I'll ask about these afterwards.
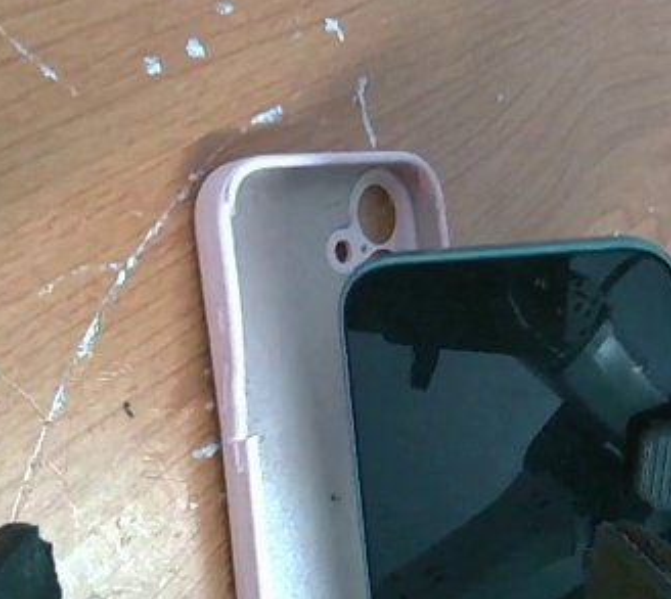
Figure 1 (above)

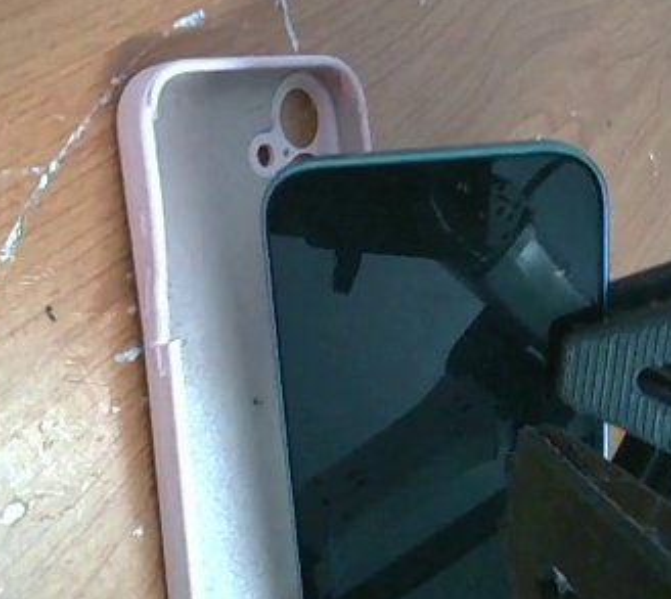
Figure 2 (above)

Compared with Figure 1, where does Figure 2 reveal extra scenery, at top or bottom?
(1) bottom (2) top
(1) bottom
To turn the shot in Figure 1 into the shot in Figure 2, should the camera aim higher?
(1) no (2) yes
(1) no
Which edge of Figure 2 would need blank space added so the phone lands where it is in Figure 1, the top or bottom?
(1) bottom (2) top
(2) top
